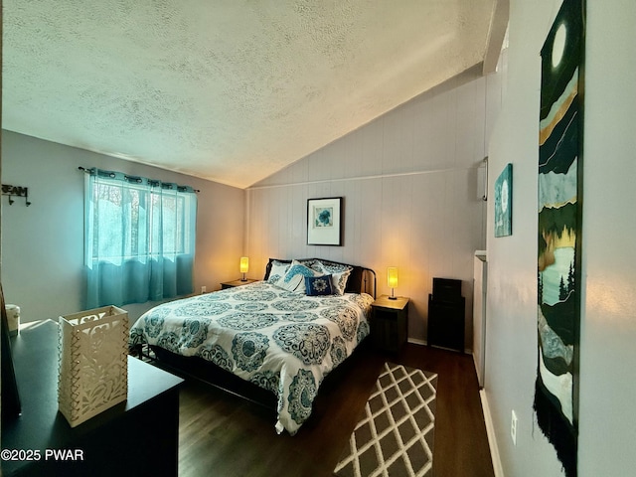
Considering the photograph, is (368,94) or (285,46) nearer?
(285,46)

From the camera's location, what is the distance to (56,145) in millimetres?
2822

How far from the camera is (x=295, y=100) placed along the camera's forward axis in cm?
303

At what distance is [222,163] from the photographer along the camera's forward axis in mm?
3957

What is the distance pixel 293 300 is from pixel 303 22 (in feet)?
8.14

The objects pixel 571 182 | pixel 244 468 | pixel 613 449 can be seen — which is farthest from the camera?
pixel 244 468

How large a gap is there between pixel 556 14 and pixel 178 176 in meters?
4.02

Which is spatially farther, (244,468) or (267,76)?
(267,76)

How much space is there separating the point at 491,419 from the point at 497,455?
0.29 metres

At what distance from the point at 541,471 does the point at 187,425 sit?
1984 millimetres

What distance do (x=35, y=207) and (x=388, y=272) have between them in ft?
11.9

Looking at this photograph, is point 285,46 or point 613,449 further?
point 285,46

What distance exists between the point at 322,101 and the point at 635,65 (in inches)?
112

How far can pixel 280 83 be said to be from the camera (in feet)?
8.95

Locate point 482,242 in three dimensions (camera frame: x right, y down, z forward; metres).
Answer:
(1.78, 0.05, 3.16)

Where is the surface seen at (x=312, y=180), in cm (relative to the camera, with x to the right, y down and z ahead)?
(-8, -85, 428)

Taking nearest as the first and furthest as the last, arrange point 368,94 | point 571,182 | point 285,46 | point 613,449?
point 613,449, point 571,182, point 285,46, point 368,94

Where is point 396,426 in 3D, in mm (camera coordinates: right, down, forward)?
(538, 1299, 2010)

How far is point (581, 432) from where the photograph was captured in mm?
773

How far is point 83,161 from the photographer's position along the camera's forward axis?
3.02 metres

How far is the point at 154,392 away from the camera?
106cm

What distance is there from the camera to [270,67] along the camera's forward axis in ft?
8.21

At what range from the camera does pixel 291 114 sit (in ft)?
10.7
